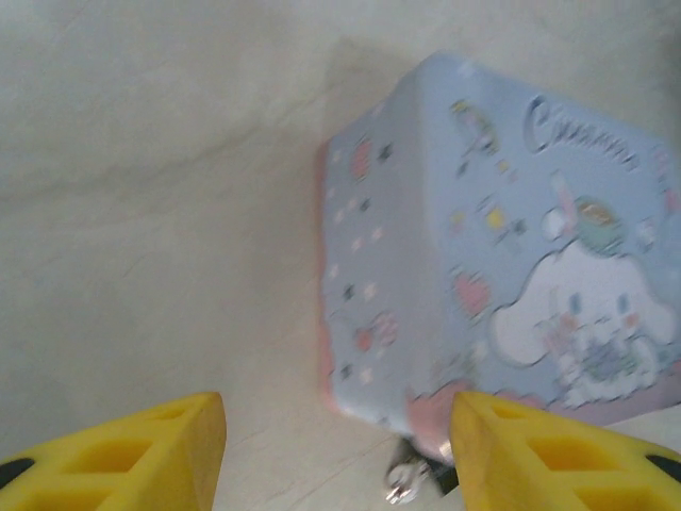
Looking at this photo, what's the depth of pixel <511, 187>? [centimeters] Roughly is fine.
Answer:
14
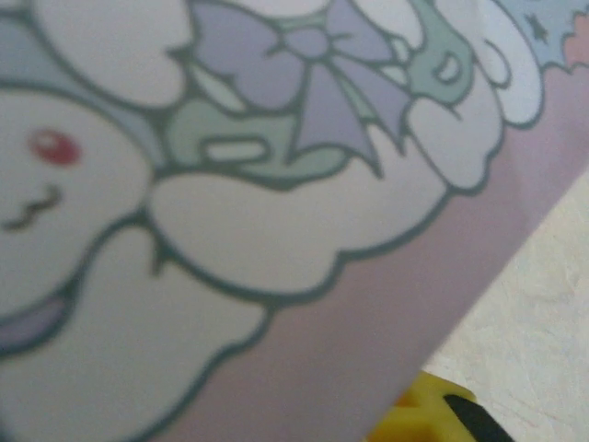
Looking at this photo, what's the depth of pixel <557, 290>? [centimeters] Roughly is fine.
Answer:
18
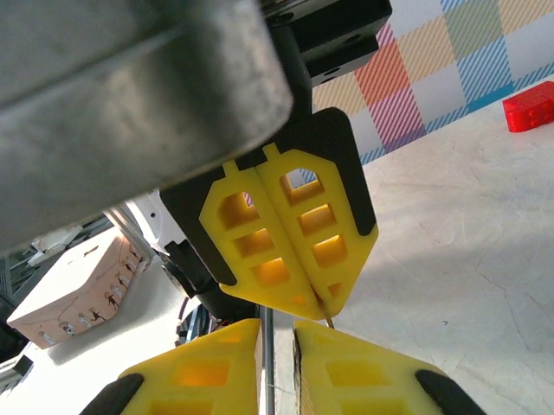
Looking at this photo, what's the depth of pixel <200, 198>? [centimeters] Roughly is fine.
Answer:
9
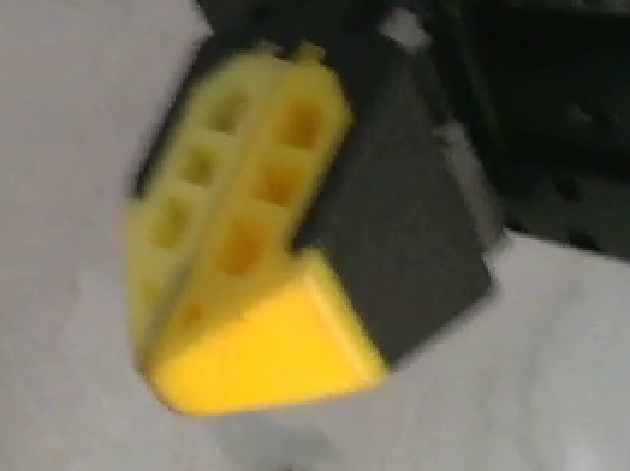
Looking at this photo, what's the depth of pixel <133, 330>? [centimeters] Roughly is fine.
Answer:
17
